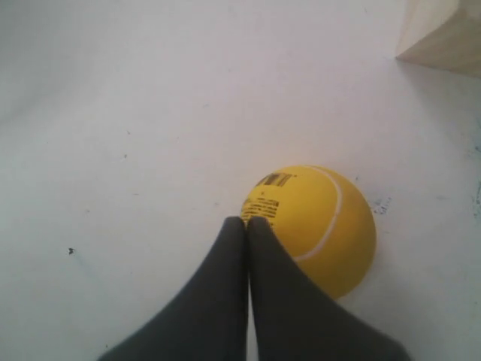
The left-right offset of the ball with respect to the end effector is 0.03 m to the right.
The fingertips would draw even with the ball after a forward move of 0.02 m.
